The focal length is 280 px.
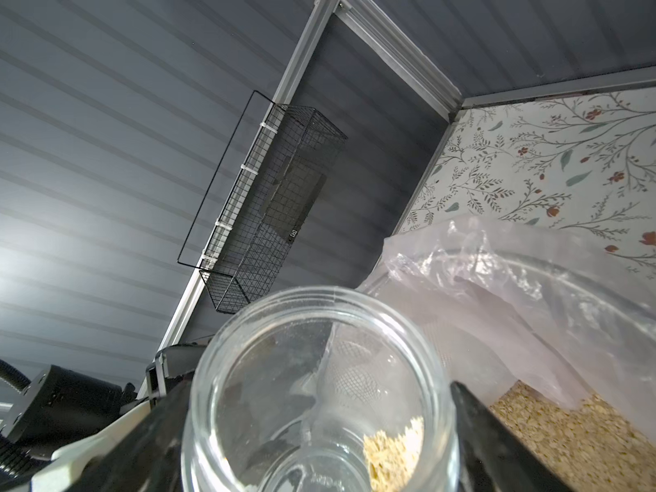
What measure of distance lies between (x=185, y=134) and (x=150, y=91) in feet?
0.28

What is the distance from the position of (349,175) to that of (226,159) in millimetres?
278

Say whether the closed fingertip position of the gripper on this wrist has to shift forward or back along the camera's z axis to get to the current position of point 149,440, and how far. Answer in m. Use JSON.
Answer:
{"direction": "back", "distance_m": 0.026}

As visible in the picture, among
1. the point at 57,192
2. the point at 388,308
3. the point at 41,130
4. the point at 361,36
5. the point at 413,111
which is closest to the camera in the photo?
the point at 388,308

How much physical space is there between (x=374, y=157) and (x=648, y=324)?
0.61m

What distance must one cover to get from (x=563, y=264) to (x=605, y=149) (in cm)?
39.6

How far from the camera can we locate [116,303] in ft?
1.87

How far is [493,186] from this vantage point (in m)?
0.51

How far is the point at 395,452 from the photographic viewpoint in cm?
9.6

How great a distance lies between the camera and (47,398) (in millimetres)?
202

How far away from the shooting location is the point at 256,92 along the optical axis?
0.55m

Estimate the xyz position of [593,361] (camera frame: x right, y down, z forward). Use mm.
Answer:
(124, 50, 131)

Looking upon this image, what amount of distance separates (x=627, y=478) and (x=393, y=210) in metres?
0.57

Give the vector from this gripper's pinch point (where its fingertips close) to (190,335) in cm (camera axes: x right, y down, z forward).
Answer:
(-31.8, 14.5, 54.3)

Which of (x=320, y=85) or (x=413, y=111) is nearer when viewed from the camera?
(x=320, y=85)

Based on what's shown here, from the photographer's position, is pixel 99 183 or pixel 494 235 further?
pixel 99 183

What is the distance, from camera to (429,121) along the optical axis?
0.69 meters

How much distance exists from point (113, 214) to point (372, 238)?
573 mm

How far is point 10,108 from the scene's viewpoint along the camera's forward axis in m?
0.43

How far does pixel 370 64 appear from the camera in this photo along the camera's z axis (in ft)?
1.99

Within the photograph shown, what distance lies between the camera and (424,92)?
25.95 inches

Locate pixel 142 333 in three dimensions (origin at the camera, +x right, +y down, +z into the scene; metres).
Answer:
(-0.412, 0.181, 0.607)

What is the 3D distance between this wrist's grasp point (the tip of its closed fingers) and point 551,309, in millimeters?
117

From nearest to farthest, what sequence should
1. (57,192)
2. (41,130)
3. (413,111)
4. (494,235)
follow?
(494,235) < (41,130) < (57,192) < (413,111)

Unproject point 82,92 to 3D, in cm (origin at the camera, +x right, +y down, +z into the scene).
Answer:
(-41.9, -24.4, 45.9)

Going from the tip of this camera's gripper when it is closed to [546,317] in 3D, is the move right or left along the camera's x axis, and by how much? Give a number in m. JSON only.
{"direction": "right", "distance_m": 0.110}

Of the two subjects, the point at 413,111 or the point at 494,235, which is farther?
the point at 413,111
